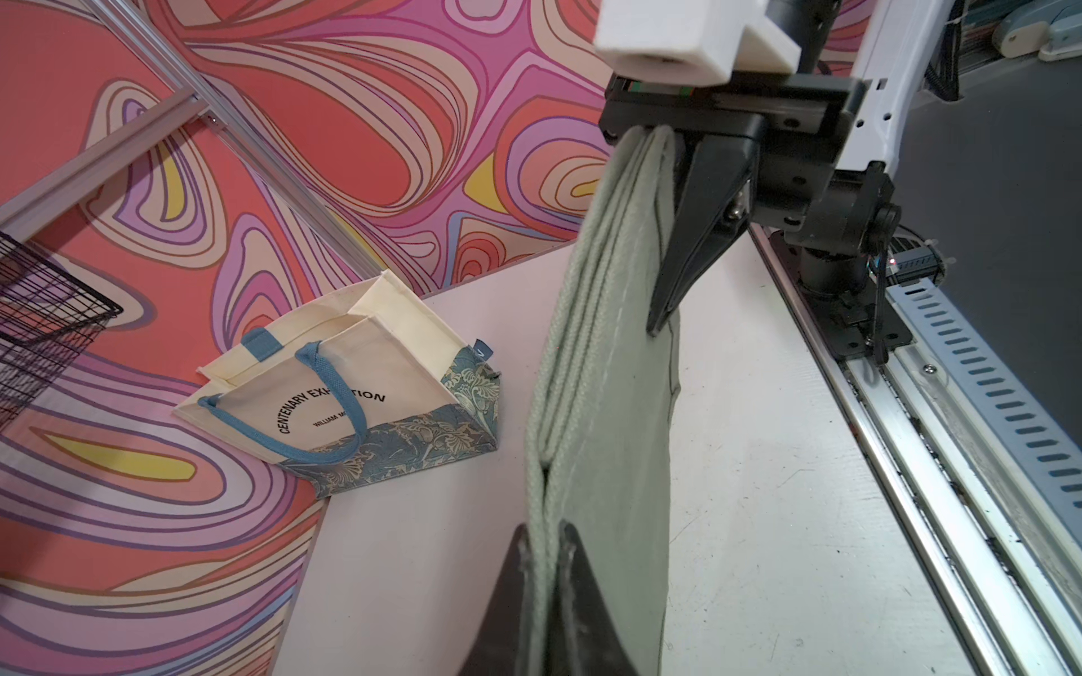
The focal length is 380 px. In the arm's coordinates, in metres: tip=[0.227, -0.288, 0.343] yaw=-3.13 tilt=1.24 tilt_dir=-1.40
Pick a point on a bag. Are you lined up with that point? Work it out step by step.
Bag: pixel (355, 395)
Where the gripper would land if lowered straight down: (705, 651)
Error right in the picture ≈ -0.328 m
Error up in the picture ≈ 0.231 m
Picture right, in the arm's axes = (cos(yaw), sin(yaw)) = (cos(-3.13), sin(-3.13)) = (-1.000, -0.012)
Picture up, in the arm's axes = (-sin(yaw), cos(yaw)) = (0.012, -1.000)
Move = error right · picture right + error up · picture up = -0.328 · (-1.000, -0.012) + 0.231 · (0.012, -1.000) = (0.331, -0.227) m
New position = tip + move = (0.227, -0.288) + (0.331, -0.227) = (0.558, -0.515) m
Distance to move = √(0.331² + (-0.227)²) = 0.401 m
Lined up (within 0.02 m)? 0.401 ≥ 0.02, so no
